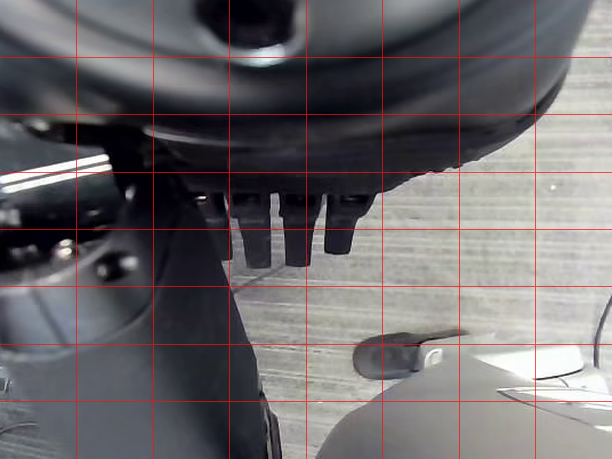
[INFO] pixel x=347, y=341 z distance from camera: 519 millimeters.
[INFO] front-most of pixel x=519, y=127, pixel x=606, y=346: Pixel x=519, y=127.
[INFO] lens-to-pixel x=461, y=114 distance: 63 millimeters.
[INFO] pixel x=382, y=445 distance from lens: 134 millimeters.
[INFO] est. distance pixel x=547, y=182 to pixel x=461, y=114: 546 millimeters.
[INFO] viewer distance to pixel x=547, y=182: 505 millimeters.
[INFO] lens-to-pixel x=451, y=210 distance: 518 millimeters.
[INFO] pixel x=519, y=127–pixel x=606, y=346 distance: 562 millimeters.
